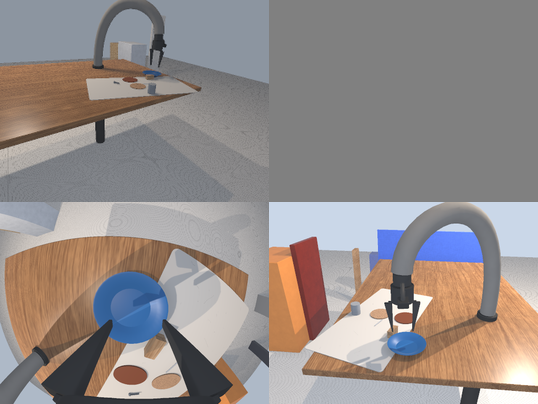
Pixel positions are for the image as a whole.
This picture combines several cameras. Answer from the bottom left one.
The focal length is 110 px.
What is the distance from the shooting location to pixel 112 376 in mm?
271

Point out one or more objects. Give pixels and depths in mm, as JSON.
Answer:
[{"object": "plate", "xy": [131, 306], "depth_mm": 207}, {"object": "bolt", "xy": [133, 394], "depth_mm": 287}, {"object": "coaster", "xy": [130, 375], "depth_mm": 259}, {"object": "block", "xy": [154, 346], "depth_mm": 199}]

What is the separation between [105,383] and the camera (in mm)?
285

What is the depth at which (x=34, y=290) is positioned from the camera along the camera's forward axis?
0.218 meters

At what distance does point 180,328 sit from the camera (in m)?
0.219

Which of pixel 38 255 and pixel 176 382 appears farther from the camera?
pixel 176 382

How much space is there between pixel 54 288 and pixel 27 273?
0.153m

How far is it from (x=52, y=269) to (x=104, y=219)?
0.952 metres

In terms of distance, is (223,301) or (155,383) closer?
(223,301)

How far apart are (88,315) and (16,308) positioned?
387mm

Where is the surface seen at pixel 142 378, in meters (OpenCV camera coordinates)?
(0.023, 0.222, 0.261)

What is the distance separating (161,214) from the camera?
29.91 inches

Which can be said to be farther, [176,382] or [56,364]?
[56,364]

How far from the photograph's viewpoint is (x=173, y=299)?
0.203 meters

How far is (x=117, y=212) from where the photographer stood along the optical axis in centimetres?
77.4

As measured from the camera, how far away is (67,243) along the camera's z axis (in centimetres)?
18.4

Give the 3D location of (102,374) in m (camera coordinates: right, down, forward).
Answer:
(-0.101, 0.226, 0.275)

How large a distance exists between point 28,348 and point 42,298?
1.146 ft
